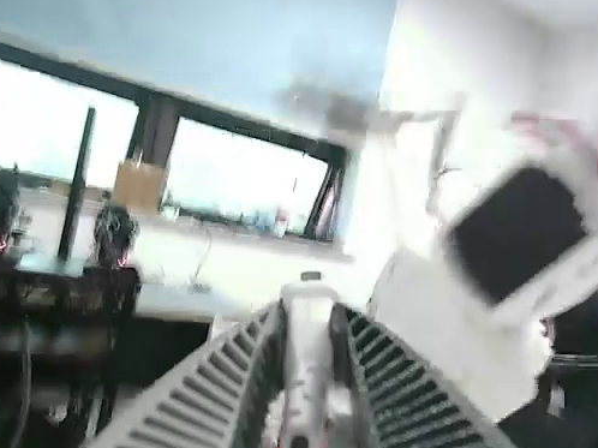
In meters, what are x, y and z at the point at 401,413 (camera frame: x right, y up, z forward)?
(0.017, -0.032, 0.092)

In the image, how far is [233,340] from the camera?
10.7 centimetres

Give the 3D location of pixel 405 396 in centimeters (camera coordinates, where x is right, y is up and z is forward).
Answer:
(1.8, -3.0, 9.5)

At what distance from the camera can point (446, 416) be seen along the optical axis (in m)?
0.091

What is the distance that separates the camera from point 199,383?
9.6cm

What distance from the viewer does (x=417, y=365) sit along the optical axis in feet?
0.334

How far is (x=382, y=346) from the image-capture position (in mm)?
108

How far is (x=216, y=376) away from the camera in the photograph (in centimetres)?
9.8

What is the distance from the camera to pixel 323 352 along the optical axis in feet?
0.390

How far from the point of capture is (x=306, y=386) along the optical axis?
0.112 meters

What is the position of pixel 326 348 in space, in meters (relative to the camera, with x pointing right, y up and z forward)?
(0.006, -0.027, 0.120)

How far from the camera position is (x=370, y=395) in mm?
96

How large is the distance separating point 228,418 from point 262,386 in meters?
0.015
